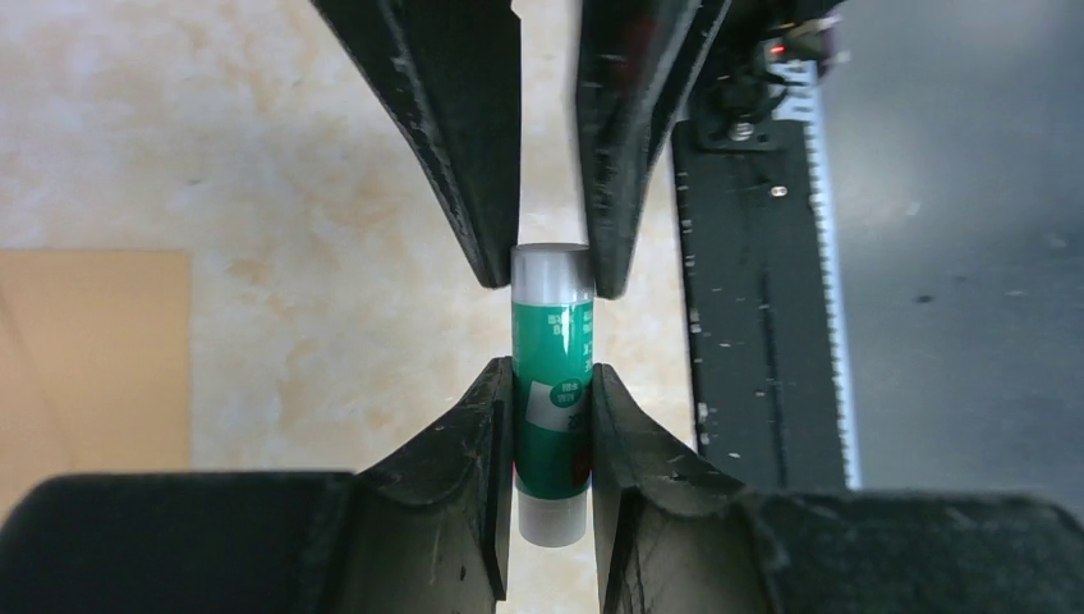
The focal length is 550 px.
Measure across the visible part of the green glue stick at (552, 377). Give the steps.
True size: about 7.3 cm
Opposite edges: (552, 243), (552, 546)
Size in pixels = 546 - 243 = 303 px
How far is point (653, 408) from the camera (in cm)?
37.7
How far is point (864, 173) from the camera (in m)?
0.443
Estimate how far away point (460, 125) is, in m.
0.104
